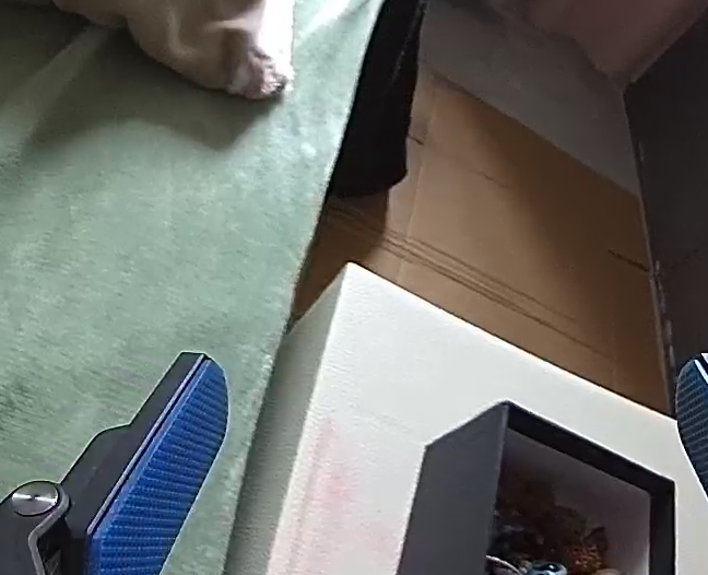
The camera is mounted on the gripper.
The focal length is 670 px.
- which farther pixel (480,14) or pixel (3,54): Pixel (480,14)
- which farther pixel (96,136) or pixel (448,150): Pixel (448,150)
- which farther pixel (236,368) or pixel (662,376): Pixel (662,376)
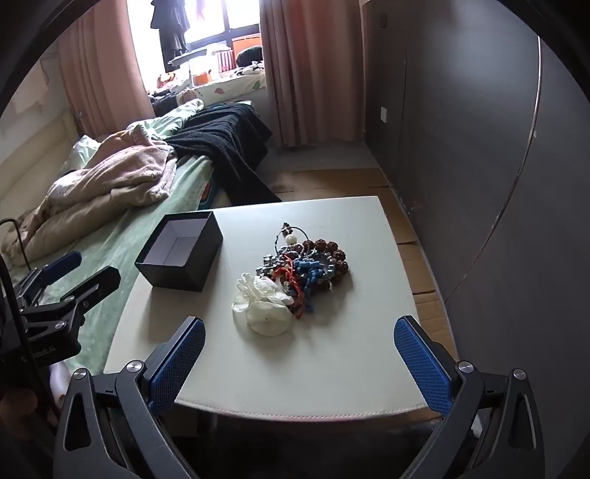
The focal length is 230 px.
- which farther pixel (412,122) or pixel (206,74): Pixel (206,74)
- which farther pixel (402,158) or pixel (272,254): Pixel (402,158)
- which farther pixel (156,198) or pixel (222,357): Pixel (156,198)
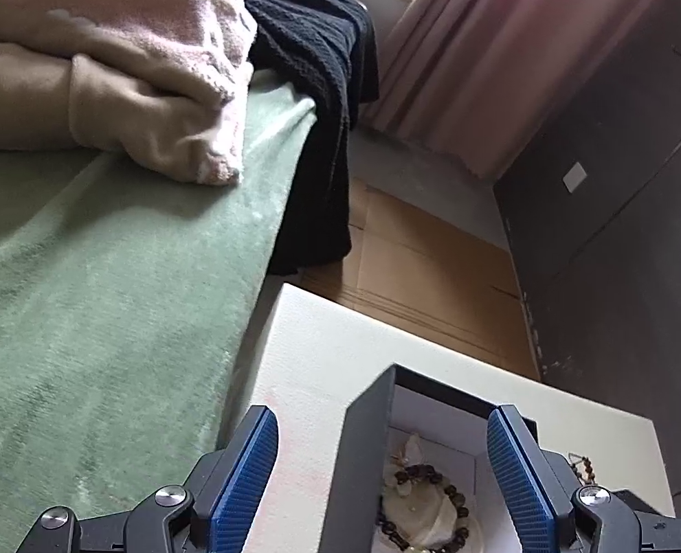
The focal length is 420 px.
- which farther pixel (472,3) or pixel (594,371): Pixel (472,3)
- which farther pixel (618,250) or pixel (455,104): Pixel (455,104)
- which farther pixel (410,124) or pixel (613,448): Pixel (410,124)
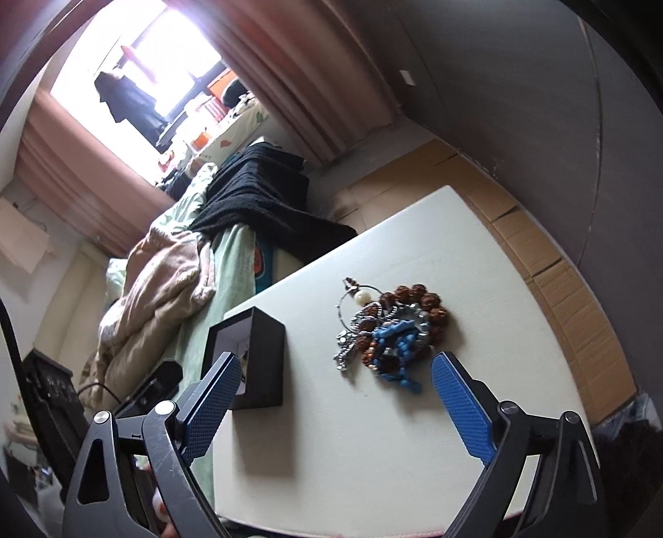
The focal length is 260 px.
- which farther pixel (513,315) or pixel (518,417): Pixel (513,315)
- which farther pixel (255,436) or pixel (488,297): Pixel (255,436)
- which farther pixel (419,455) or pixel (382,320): Pixel (382,320)
